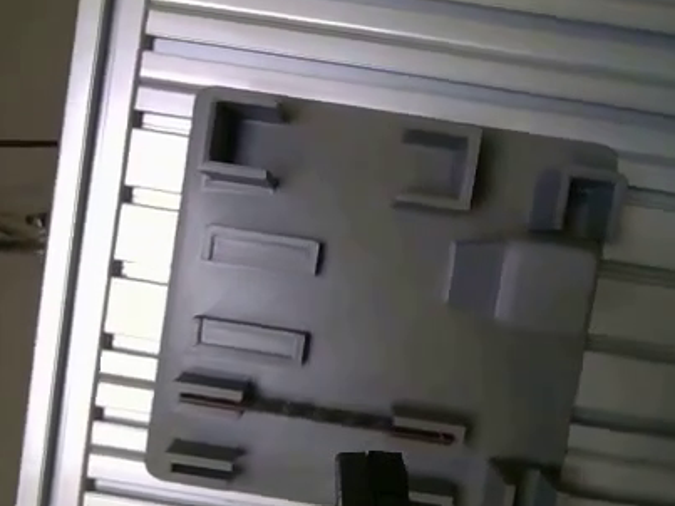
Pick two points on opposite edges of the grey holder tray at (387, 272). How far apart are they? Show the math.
Real size ≈ 21.4 cm
Edge pixels: (172, 281), (583, 343)
Size in pixels = sqrt((583 - 172)^2 + (343 - 281)^2) = 416 px
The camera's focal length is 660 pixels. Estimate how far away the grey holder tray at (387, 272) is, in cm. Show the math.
Depth = focal length * real size / size in pixels = 660 * 21.4 / 416 = 34.0 cm
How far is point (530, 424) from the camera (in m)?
0.34
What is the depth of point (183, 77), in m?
0.34
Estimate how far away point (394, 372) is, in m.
0.34
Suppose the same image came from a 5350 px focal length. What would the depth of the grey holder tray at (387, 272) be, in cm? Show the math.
Depth = focal length * real size / size in pixels = 5350 * 21.4 / 416 = 275.2 cm
